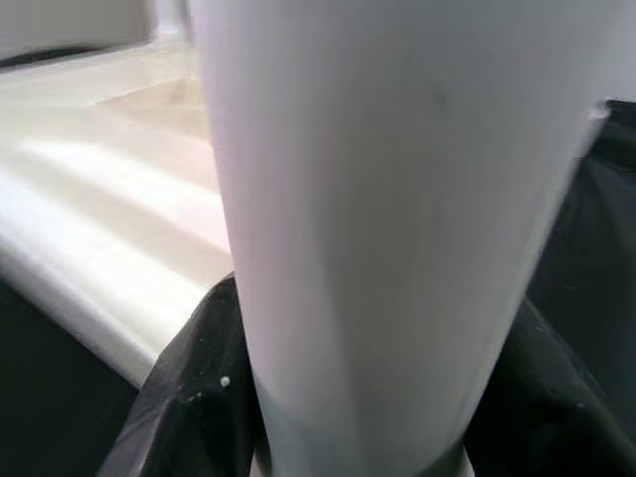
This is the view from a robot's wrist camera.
The distance between the camera and the spot at pixel (507, 87) comes out to 4.2cm.
The distance between the camera and the spot at pixel (442, 54) comes out to 4.0cm.
The distance between the camera and the spot at pixel (421, 107) comes out to 4.3cm.
The distance between the camera and the spot at pixel (275, 413) comes out to 6.1cm.
The distance between the camera and the spot at pixel (208, 313) comes out to 6.6cm.
